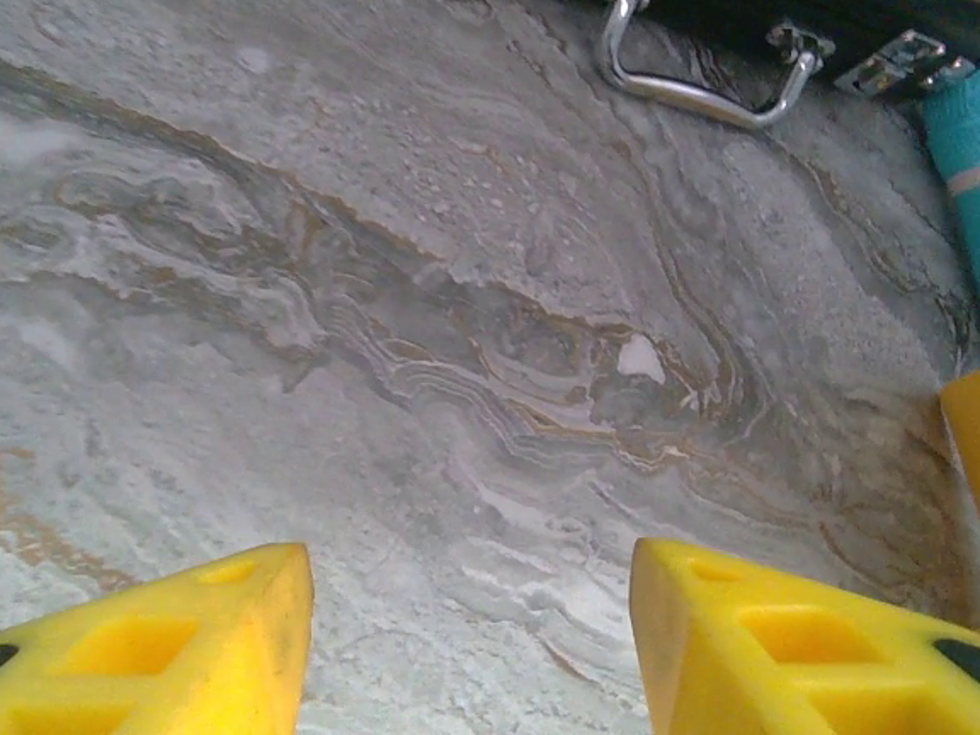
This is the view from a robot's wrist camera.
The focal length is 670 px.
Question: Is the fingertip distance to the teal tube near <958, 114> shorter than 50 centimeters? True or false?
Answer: true

